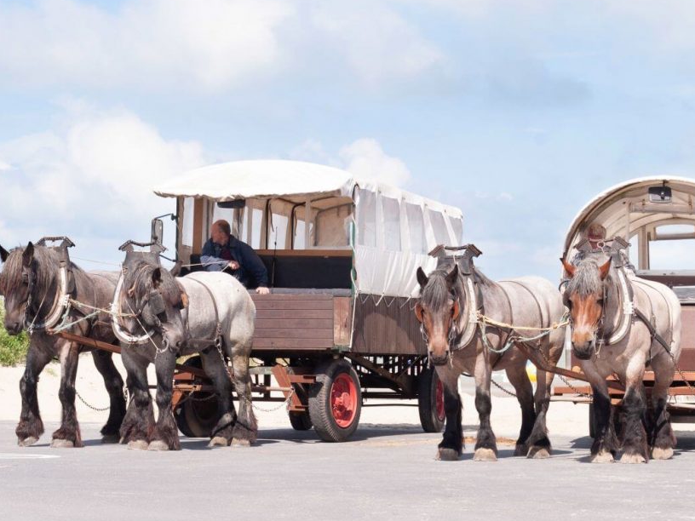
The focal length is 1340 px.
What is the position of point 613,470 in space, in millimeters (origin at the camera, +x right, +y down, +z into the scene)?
(2337, 1844, 11691)

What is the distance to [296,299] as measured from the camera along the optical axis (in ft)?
50.0

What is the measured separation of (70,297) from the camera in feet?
46.7

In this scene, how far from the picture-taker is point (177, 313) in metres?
13.8

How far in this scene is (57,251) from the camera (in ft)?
47.5

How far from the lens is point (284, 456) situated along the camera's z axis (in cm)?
1344

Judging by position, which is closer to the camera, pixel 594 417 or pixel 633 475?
pixel 633 475

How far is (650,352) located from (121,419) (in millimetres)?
6158

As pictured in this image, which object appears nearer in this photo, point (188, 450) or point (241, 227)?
point (188, 450)

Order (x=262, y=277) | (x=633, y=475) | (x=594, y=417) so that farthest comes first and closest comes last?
(x=262, y=277)
(x=594, y=417)
(x=633, y=475)

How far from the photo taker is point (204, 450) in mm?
14190

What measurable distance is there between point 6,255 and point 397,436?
601cm

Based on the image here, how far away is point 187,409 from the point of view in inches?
662

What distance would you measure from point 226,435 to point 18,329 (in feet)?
8.58

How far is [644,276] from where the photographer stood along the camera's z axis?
52.8 ft

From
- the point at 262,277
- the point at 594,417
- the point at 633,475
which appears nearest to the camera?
the point at 633,475

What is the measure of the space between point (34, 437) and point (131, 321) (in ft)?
5.97

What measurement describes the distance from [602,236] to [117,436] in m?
5.94

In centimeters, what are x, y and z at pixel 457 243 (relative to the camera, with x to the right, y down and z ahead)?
(163, -25, 1976)

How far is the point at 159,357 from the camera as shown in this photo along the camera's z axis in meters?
13.8

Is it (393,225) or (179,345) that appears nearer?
(179,345)

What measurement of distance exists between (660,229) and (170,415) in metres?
6.80

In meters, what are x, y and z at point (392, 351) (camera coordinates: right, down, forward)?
(0.56, 1.14, 16.79)
